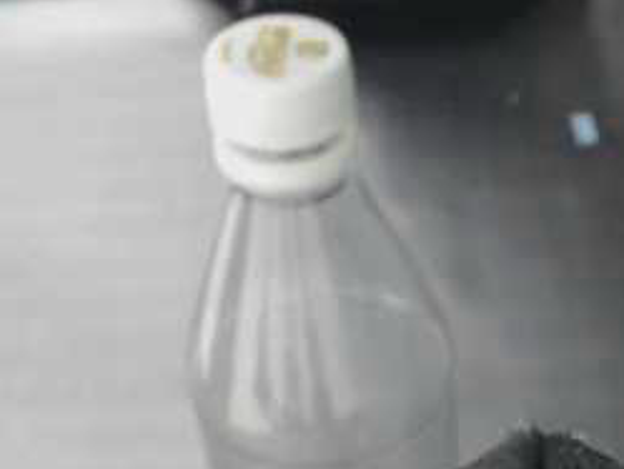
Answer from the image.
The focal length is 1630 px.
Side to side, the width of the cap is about 1.2 inches.
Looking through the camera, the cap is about 13.3 inches away.
